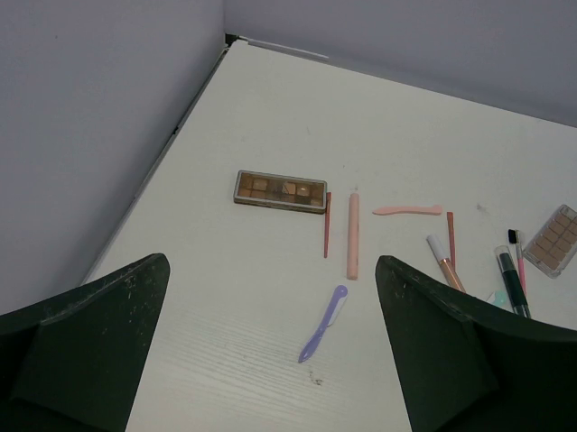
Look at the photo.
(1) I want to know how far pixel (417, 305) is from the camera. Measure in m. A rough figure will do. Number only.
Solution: 0.10
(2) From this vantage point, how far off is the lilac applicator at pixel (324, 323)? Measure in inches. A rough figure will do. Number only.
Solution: 16
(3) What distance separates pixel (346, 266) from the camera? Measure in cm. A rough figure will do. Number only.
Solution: 46
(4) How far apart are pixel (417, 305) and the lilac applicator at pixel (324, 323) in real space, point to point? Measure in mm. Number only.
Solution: 322
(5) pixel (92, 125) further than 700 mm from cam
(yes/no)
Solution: No.
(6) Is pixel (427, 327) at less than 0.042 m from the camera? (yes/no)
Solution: No.
